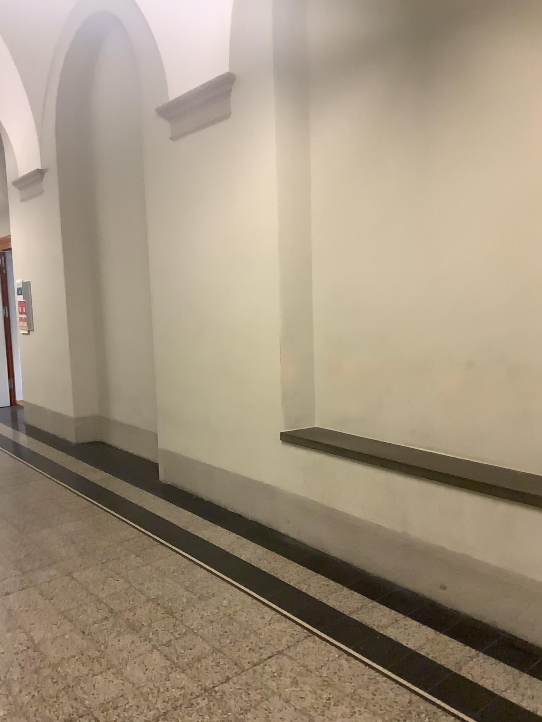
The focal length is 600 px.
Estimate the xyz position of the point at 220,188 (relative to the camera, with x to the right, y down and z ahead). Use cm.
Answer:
(-35, -115, 420)

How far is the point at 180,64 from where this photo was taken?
14.5ft

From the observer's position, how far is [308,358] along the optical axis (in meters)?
4.02

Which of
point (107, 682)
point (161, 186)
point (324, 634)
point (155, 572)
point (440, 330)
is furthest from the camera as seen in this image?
point (161, 186)

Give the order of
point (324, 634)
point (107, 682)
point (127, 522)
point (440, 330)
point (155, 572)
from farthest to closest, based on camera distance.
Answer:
point (127, 522), point (155, 572), point (440, 330), point (324, 634), point (107, 682)

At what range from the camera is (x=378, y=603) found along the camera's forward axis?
119 inches

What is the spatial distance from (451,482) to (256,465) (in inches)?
61.9

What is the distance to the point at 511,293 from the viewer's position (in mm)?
2908

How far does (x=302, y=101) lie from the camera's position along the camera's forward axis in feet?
12.3

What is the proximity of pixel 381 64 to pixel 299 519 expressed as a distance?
2.78 m

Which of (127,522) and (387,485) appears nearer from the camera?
(387,485)

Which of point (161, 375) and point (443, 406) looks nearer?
point (443, 406)

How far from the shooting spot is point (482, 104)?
2.91 metres

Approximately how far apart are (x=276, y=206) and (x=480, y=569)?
2.36m

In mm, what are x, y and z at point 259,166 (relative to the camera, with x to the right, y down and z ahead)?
(-66, -1215, 3889)

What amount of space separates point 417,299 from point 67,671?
2483 mm

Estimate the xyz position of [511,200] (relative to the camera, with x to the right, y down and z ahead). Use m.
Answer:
(1.15, -0.73, 2.85)

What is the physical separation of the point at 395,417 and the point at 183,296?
2013mm

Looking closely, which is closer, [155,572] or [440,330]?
[440,330]

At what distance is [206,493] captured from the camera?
4.67 meters

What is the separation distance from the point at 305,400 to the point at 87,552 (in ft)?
5.53

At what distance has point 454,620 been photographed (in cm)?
287

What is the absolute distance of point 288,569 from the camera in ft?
11.3
